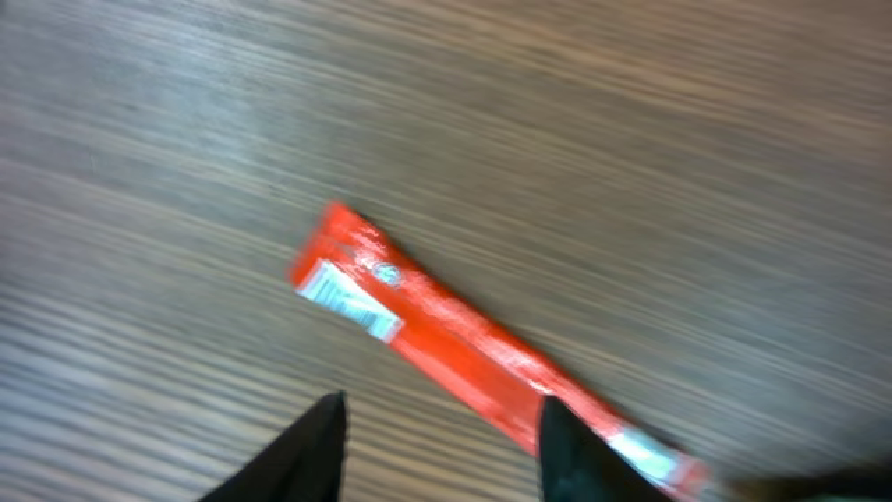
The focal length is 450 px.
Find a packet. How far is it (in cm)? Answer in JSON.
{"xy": [354, 274], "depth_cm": 16.0}
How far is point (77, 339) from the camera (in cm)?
17.0
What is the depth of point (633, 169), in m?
0.151
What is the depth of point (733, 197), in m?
0.150
